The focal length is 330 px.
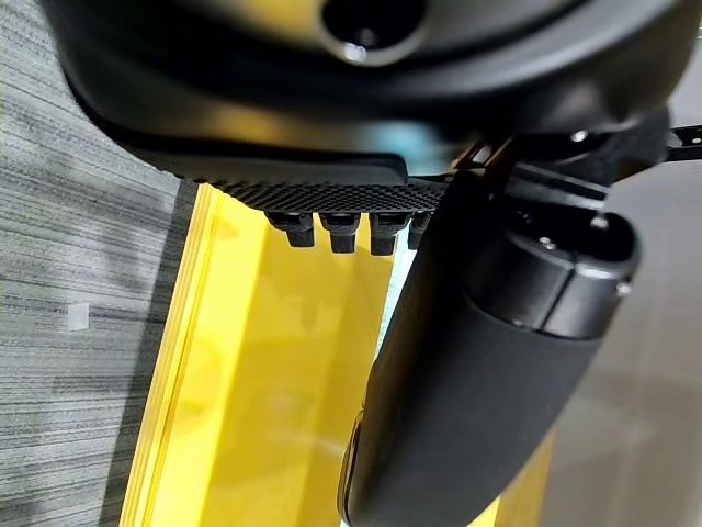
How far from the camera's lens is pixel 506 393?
2.66 inches

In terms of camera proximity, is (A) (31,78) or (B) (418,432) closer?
(B) (418,432)

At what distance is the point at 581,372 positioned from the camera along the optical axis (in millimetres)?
67

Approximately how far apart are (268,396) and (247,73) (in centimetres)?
60.3

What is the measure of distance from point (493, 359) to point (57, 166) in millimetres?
655

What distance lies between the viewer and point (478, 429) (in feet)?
0.244

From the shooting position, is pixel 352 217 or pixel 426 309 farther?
pixel 352 217

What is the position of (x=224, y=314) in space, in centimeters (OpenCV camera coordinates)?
(-21.4, 6.0, 49.5)

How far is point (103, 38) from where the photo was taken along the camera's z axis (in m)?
0.039

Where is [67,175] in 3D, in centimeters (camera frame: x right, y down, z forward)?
(-44.6, -14.7, 48.9)

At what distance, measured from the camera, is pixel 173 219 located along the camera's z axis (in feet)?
1.994

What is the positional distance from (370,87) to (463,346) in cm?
4.9

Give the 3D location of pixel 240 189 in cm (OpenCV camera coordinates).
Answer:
(-3.1, -2.1, 8.2)

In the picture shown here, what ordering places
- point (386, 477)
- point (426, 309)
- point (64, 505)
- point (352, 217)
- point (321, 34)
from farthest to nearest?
1. point (64, 505)
2. point (352, 217)
3. point (386, 477)
4. point (426, 309)
5. point (321, 34)

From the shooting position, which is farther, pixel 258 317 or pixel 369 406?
pixel 258 317

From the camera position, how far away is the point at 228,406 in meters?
0.518

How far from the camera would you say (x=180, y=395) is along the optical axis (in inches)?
18.02

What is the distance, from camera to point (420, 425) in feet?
0.260

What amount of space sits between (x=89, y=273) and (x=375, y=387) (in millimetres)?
616

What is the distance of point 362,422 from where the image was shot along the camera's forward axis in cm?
10.2

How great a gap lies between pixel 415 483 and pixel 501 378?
4.5 centimetres

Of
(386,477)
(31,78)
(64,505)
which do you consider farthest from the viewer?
(64,505)

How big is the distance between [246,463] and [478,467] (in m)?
0.592
